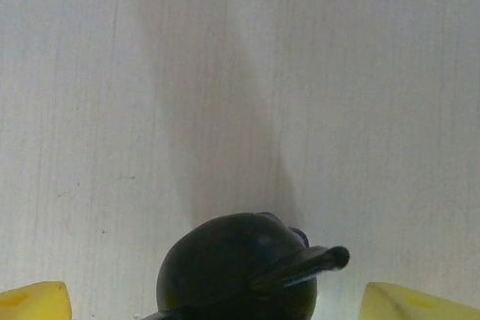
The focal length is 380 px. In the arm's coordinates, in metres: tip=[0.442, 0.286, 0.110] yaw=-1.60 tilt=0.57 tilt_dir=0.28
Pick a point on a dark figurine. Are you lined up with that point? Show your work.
Dark figurine: pixel (237, 289)
Where the gripper would land: (216, 302)
Error right in the picture ≈ 0.008 m
Error up in the picture ≈ 0.007 m
Picture right, in the arm's axes = (cos(yaw), sin(yaw)) = (cos(-1.60), sin(-1.60)) = (-0.029, -1.000)
Picture up, in the arm's axes = (-sin(yaw), cos(yaw)) = (1.000, -0.029)
Move = error right · picture right + error up · picture up = 0.008 · (-0.029, -1.000) + 0.007 · (1.000, -0.029) = (0.007, -0.008) m
Target = tip + move = (0.442, 0.286) + (0.007, -0.008) = (0.449, 0.278) m
Distance to move = √(0.007² + (-0.008)²) = 0.011 m
Lined up (within 0.02 m)? 0.011 < 0.02, so yes
